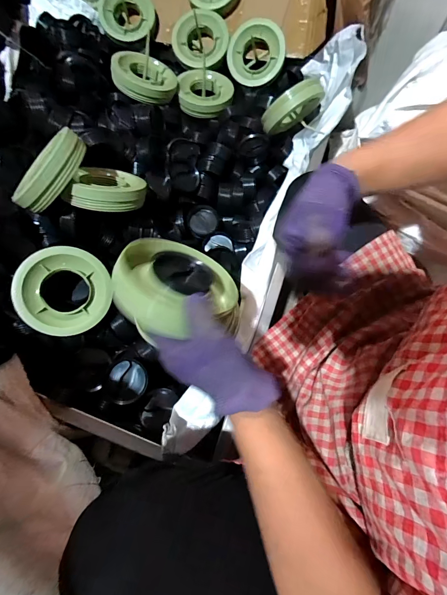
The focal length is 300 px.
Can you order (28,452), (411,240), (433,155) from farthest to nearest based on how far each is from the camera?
1. (411,240)
2. (28,452)
3. (433,155)

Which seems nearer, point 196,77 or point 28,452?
point 28,452

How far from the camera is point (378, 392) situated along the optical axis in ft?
0.745

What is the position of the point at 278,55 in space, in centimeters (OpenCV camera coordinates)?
(12.5, -55.1, 67.8)

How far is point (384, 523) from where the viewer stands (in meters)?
0.196

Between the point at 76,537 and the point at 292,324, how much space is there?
35.1 cm

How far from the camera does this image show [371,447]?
0.715ft

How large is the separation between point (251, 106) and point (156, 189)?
320 millimetres

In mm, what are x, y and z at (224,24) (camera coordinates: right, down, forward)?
(3, -637, 694)

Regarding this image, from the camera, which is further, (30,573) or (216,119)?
(216,119)

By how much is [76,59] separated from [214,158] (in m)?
0.326

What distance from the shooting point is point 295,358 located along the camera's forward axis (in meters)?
0.443

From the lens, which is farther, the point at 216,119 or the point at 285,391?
the point at 216,119

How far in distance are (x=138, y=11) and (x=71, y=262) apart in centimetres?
70.8

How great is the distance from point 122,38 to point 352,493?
0.987 meters

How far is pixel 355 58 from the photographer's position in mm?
614

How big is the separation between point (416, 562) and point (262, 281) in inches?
15.23

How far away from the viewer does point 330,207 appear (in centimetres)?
28.1

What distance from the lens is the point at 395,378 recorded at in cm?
22.0

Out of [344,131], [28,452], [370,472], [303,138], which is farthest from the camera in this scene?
[344,131]

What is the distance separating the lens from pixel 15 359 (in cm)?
47.1

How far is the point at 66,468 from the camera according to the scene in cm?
39.8

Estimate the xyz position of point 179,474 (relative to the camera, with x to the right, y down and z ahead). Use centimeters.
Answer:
(-5.4, 21.8, 36.5)
